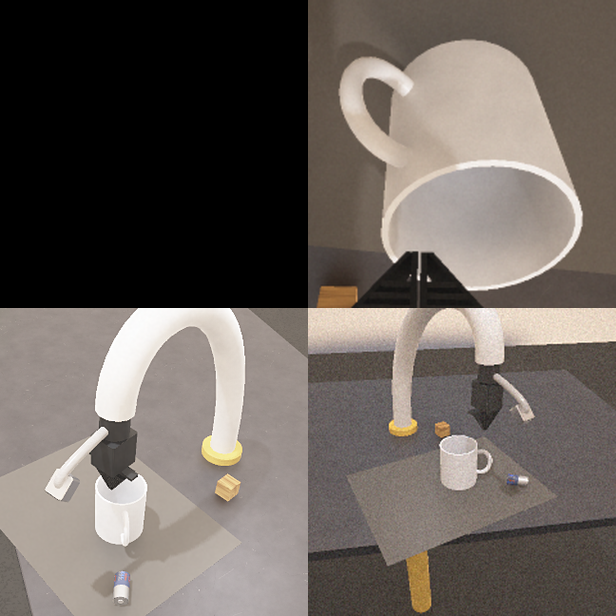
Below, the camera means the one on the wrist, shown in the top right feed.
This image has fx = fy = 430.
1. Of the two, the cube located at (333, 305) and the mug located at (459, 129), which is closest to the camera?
mug
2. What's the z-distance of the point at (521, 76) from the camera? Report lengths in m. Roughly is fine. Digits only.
0.23
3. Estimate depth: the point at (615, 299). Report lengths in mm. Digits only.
435
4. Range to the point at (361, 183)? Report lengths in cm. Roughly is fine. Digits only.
31
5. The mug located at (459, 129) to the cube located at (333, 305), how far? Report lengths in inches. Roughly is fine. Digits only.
11
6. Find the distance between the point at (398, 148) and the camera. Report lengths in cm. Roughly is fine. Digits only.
18
